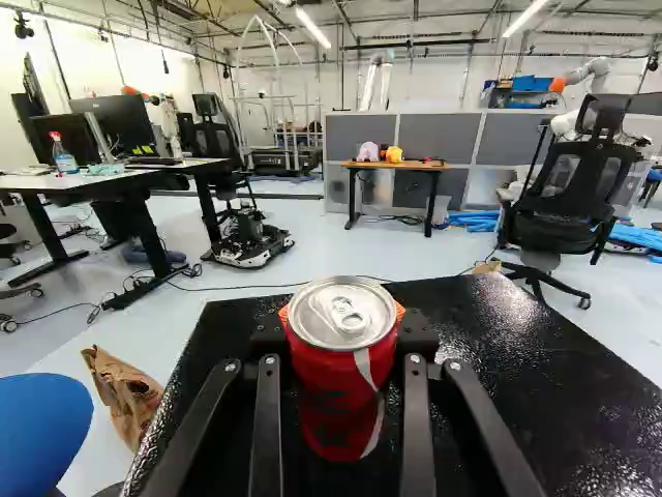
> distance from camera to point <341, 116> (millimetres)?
approximately 2725 mm
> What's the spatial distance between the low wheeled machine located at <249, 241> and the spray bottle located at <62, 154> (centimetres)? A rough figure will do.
approximately 121 cm
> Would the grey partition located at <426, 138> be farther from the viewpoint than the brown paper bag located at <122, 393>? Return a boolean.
true
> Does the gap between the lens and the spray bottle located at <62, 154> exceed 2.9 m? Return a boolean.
false
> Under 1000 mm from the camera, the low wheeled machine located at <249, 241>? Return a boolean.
false
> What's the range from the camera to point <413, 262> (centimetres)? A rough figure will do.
approximately 214 cm
